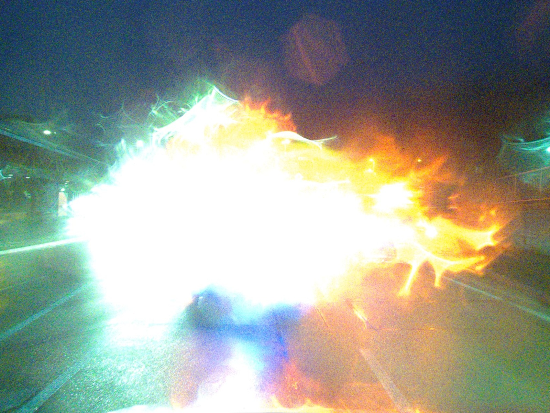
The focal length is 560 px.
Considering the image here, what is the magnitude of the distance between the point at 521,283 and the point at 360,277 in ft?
10.2

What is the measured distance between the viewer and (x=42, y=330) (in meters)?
6.75

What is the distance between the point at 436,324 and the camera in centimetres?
718

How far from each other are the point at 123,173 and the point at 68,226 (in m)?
36.8

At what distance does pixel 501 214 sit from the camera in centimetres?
2025

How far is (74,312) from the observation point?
25.7 feet

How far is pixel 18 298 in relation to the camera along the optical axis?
29.2 feet

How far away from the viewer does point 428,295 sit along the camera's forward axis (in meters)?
9.51

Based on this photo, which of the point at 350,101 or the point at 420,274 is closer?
the point at 420,274

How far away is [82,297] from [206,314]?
2.48 metres

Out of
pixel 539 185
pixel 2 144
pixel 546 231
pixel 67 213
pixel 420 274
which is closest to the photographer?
pixel 420 274

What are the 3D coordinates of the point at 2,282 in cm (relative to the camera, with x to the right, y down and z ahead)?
(-519, 138, 1054)

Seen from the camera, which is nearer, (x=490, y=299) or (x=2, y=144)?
(x=490, y=299)

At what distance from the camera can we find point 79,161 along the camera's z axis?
39.7 meters

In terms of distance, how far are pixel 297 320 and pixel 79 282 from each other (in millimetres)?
5035

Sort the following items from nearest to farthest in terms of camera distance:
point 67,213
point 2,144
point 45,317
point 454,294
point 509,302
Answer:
point 45,317, point 509,302, point 454,294, point 2,144, point 67,213

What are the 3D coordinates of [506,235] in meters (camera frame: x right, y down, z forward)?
(8.15, 0.99, 19.58)

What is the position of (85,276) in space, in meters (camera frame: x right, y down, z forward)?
(-3.93, 1.38, 11.49)

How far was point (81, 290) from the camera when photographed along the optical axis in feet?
32.0

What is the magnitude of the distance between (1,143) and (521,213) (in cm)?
2164

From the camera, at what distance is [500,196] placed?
69.5ft

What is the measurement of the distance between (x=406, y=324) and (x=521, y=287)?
3919 millimetres

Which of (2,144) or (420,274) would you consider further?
(2,144)
